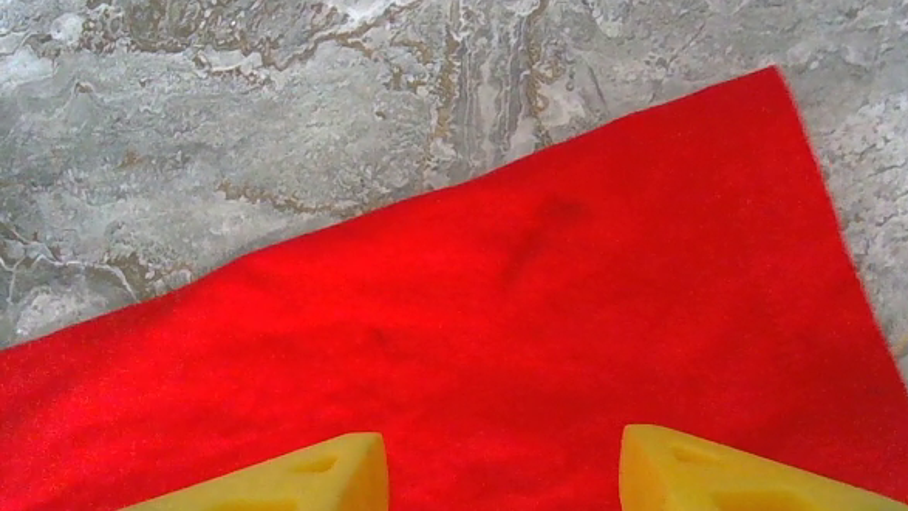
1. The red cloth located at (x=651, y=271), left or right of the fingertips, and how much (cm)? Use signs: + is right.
+3.8
